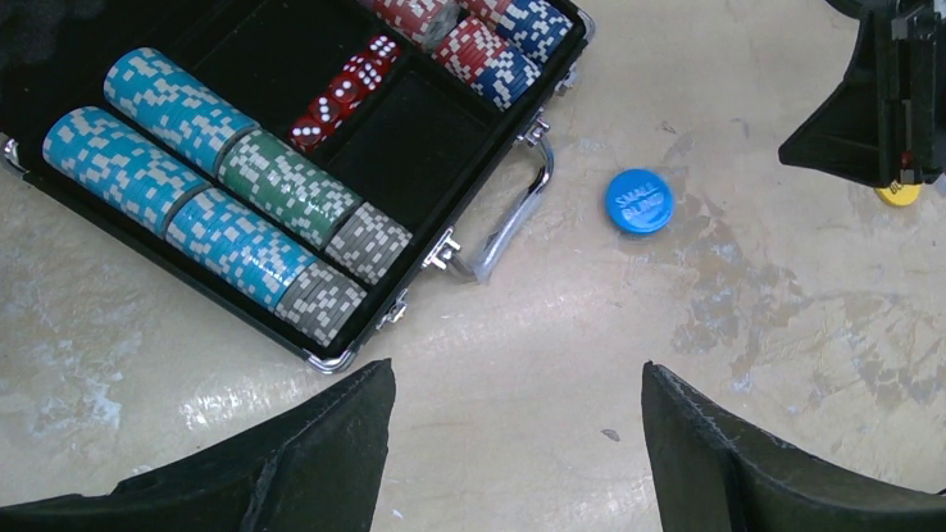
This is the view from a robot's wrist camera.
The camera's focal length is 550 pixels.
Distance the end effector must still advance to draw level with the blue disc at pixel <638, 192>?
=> Around 23.3 centimeters forward.
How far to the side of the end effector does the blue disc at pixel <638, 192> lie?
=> 7.5 centimeters to the right, more or less.
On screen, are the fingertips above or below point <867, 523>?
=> The fingertips appear above point <867, 523> in the picture.
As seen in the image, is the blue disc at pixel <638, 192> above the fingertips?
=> Yes.
